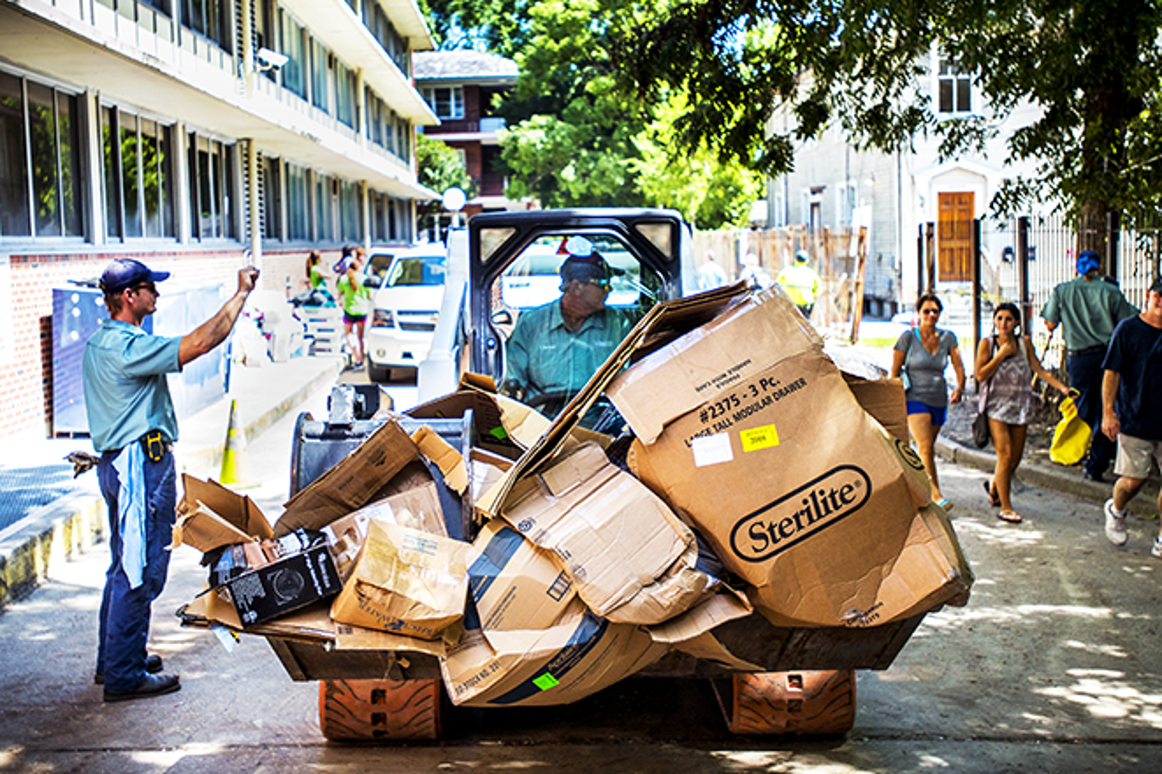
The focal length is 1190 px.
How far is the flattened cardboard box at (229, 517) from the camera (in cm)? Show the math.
Edges: (172, 533), (273, 533)
Real size ~ 34.7 cm
Size in the image = 273 - 172 = 101 px
Depth = focal length * real size / size in the image = 1190 * 34.7 / 101 = 408.8 cm
